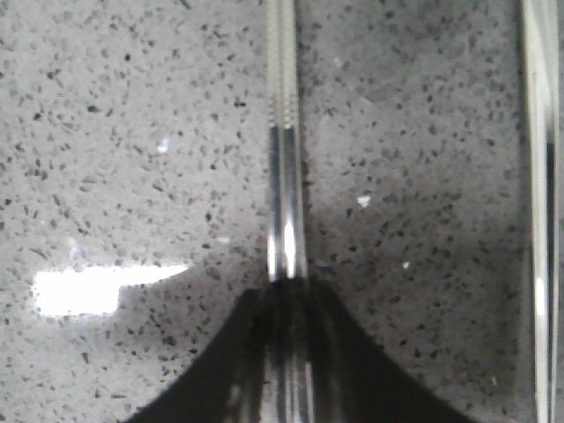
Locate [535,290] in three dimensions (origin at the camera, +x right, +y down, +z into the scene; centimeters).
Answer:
(7.2, 2.5, 12.3)

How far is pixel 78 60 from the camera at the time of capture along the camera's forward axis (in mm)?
120

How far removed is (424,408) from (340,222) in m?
0.065

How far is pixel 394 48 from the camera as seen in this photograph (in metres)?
0.119

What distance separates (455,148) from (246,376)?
0.276ft

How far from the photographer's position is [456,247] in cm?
12.3

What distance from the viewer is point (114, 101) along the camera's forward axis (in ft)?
0.397

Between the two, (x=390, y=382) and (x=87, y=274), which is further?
(x=87, y=274)

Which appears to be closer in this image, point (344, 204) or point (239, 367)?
point (239, 367)

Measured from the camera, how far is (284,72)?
0.119m

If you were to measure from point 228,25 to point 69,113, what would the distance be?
0.050 metres

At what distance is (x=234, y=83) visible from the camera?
0.120 meters

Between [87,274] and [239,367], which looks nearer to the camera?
[239,367]

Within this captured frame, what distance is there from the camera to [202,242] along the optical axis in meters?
0.124

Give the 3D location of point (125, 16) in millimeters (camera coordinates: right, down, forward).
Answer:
(-42, -50, 119)

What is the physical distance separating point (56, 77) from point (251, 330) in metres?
0.088

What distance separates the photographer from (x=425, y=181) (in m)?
0.122

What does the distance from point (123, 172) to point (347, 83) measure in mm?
67

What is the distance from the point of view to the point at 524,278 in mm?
123

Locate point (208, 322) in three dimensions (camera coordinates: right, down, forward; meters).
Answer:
(-0.020, 0.035, 0.125)
